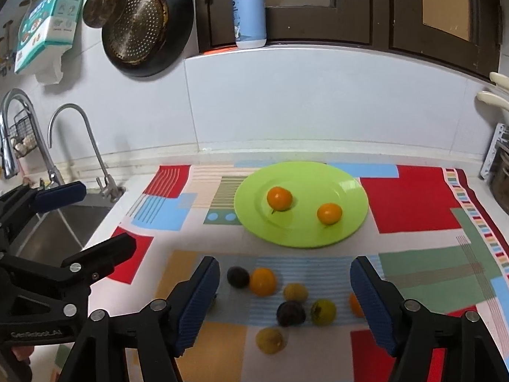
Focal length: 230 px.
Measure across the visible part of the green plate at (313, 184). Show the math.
Actual size ≈ 21.3 cm
Edges: (234, 204), (368, 204)
Size in pixels = 368 - 234 = 134 px
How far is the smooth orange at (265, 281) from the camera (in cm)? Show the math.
Actual size ≈ 3.0 cm
Edges: (249, 280), (276, 283)
Size in pixels = sqrt((276 - 249)^2 + (283 - 280)^2) = 27 px
Distance = focal length * actual size / size in pixels = 230 * 3.0 / 27 = 25.6 cm
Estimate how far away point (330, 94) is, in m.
0.388
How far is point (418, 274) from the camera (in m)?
0.257
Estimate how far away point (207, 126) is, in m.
0.435
